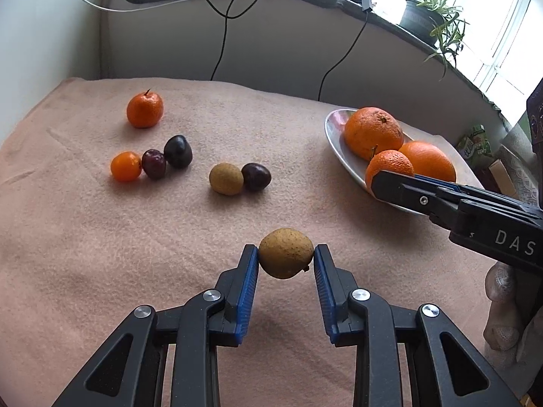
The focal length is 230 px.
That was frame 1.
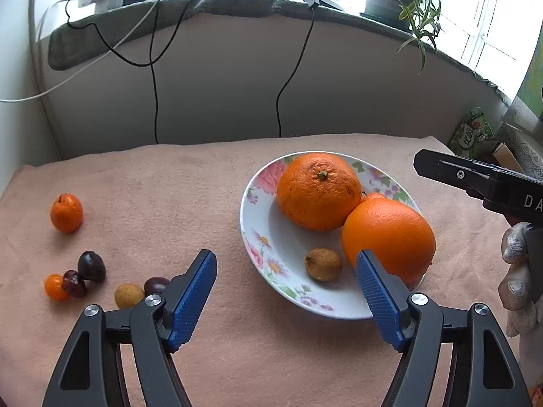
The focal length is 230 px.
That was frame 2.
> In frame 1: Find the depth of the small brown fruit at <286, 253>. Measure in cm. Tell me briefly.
About 11.1 centimeters.
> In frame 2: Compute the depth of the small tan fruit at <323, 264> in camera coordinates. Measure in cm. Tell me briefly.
16.8 centimeters.
